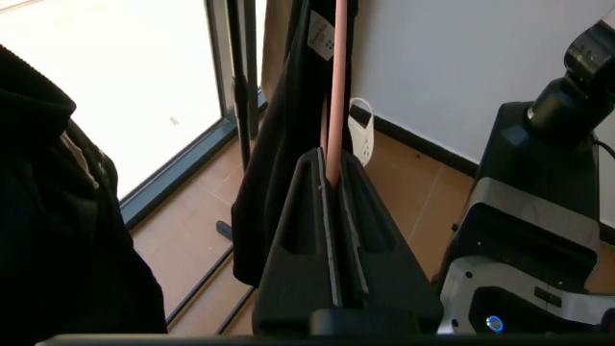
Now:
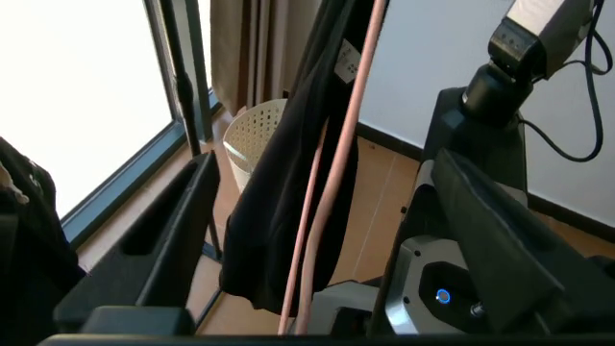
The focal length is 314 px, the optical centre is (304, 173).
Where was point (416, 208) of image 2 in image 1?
[469, 226]
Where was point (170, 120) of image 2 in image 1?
[219, 118]
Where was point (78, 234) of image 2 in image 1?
[132, 216]
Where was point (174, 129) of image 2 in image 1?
[222, 126]
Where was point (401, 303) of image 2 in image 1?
[449, 325]
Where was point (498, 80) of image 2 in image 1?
[570, 95]
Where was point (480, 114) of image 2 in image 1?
[548, 132]
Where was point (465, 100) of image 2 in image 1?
[531, 116]
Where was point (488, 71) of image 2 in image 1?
[561, 86]
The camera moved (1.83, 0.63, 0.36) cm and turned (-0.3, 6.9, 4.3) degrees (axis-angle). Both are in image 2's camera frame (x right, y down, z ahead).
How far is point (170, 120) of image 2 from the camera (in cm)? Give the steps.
Match in image 1: (219, 118)
Lens distortion: small
Corrected for the turn = (219, 118) rotated by (0.3, -6.9, -4.3) degrees = (173, 122)
Disparity in x = 173 - 170 = 3 px, too small to triangulate
Estimated depth ≈ 170.9 cm
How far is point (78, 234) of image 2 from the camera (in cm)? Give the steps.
Match in image 1: (132, 216)
Lens distortion: small
Corrected for the turn = (132, 216) rotated by (0.3, -6.9, -4.3) degrees = (83, 233)
Disparity in x = 83 - 78 = 5 px, too small to triangulate
Estimated depth ≈ 123.6 cm
